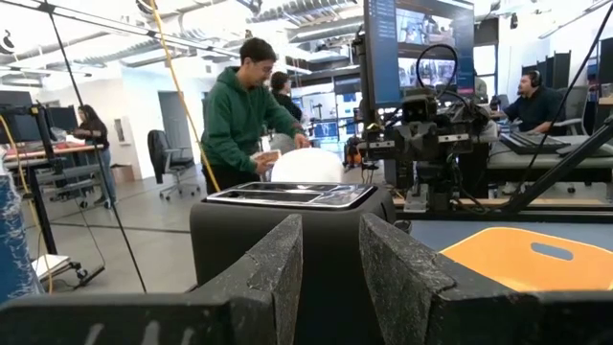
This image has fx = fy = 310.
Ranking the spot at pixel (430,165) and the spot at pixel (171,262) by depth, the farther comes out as the spot at pixel (171,262).
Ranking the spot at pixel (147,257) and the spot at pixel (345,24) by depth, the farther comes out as the spot at pixel (345,24).
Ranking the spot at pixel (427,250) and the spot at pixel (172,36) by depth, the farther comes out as the spot at pixel (172,36).
